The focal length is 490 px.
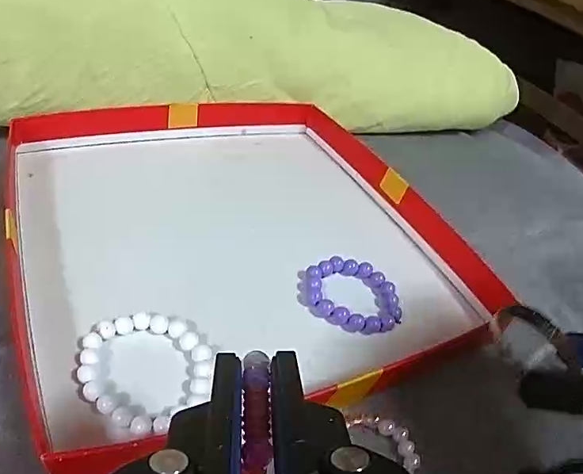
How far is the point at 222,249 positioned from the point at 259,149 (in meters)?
0.136

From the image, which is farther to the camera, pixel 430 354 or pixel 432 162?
pixel 432 162

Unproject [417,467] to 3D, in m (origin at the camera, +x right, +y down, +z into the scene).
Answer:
(0.060, 0.107, 0.204)

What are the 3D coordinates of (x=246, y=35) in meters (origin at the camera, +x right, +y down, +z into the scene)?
(-0.037, -0.177, 0.399)

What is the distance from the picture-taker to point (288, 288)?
27.7cm

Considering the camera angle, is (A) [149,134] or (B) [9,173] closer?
(B) [9,173]

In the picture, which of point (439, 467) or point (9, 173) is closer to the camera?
point (439, 467)

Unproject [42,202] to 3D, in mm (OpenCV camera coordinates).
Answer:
(-162, -23, 288)

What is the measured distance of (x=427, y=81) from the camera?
49.0 cm

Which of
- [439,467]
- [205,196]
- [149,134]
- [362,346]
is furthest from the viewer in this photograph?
[149,134]

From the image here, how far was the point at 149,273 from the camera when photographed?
0.262m

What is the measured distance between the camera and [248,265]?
11.21 inches

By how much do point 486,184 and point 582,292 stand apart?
0.159 metres

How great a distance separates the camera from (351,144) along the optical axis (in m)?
0.398

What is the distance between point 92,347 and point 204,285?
2.95 inches

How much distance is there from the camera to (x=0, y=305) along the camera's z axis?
0.733ft

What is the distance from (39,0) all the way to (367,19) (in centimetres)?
35.5

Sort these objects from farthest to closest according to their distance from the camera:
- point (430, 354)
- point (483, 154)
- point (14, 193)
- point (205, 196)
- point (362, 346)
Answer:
point (483, 154) > point (205, 196) > point (14, 193) > point (362, 346) > point (430, 354)

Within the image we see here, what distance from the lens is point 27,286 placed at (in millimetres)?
233

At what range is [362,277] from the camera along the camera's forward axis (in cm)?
29.3

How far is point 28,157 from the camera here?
32.2cm

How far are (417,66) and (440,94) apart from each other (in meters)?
0.040

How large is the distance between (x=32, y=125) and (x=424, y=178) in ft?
1.123
